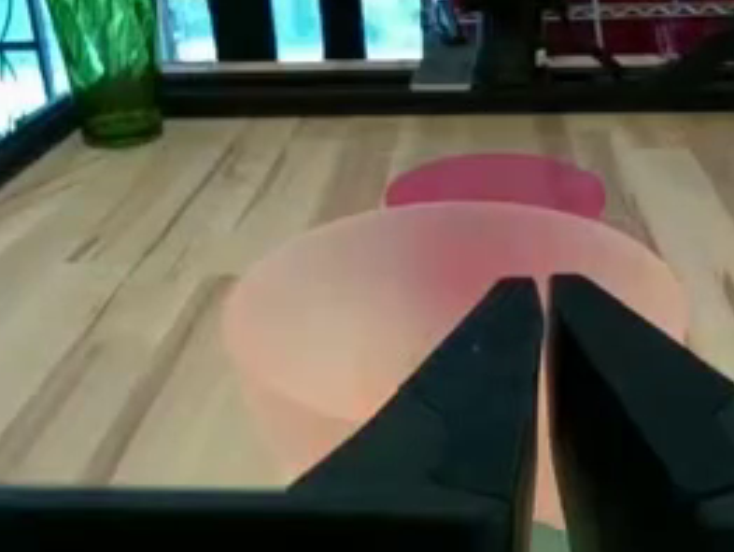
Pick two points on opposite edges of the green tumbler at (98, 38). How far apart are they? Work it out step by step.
Real size: about 7.1 cm
Edges: (57, 40), (155, 37)
Apparent size = sqrt((155 - 57)^2 + (40 - 37)^2) = 98 px
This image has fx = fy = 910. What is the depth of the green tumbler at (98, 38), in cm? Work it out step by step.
Distance = focal length * real size / apparent size = 910 * 7.1 / 98 = 65.9 cm
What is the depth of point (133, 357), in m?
0.426
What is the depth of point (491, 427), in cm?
6.8
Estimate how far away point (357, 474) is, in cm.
6.2
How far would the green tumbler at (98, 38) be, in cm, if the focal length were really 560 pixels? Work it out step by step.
Distance = focal length * real size / apparent size = 560 * 7.1 / 98 = 40.6 cm
